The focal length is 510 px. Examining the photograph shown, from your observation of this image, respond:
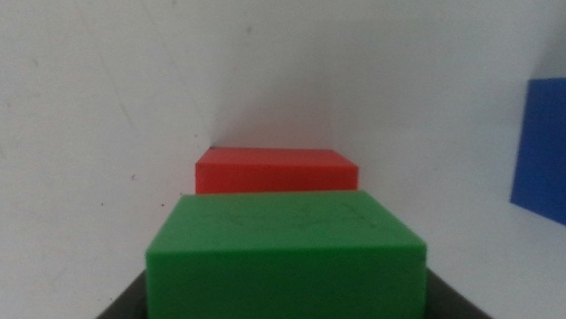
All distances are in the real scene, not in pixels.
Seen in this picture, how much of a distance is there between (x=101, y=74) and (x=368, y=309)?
14.4 cm

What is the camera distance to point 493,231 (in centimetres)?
20.6

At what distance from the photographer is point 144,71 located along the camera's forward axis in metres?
0.194

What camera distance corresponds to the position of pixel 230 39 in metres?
0.193

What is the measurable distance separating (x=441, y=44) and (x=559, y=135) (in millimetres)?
53

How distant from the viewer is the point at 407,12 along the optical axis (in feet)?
0.635

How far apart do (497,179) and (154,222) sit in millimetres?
138

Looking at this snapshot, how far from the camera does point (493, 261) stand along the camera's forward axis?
208mm

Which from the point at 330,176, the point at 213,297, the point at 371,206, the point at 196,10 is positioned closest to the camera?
the point at 213,297

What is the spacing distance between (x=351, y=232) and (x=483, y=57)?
12.3 centimetres

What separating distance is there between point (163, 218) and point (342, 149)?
7.7cm

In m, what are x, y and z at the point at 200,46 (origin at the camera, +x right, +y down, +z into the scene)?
(-0.031, -0.043, 0.193)

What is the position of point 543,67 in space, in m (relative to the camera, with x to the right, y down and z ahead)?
(0.099, -0.035, 0.198)

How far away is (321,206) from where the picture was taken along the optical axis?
128 millimetres

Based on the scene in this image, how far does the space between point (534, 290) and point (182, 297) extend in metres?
0.172

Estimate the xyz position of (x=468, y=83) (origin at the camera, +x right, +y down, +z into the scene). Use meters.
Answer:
(0.071, -0.029, 0.198)

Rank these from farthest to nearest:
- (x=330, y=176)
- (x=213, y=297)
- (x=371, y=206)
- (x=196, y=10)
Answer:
(x=196, y=10)
(x=330, y=176)
(x=371, y=206)
(x=213, y=297)

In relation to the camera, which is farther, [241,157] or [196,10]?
[196,10]

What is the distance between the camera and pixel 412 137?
200 millimetres

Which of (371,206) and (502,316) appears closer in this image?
(371,206)

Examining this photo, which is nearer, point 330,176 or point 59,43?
point 330,176

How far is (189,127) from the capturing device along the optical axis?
19.7cm

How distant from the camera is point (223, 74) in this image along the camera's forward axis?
195mm
